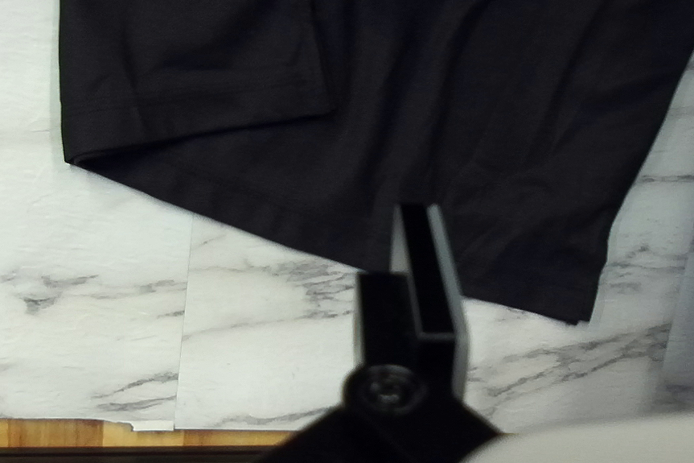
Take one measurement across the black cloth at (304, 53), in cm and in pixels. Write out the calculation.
Actual size ≈ 34.6 cm
Edge pixels: (60, 53), (689, 53)
Size in pixels = 689 - 60 = 629 px
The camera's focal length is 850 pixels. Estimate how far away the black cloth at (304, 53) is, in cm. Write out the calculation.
Distance = focal length · actual size / size in pixels = 850 · 34.6 / 629 = 46.8 cm
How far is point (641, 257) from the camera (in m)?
0.519
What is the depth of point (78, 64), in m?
0.416
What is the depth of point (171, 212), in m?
0.450
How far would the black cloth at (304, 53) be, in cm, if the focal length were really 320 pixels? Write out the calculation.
Distance = focal length · actual size / size in pixels = 320 · 34.6 / 629 = 17.6 cm
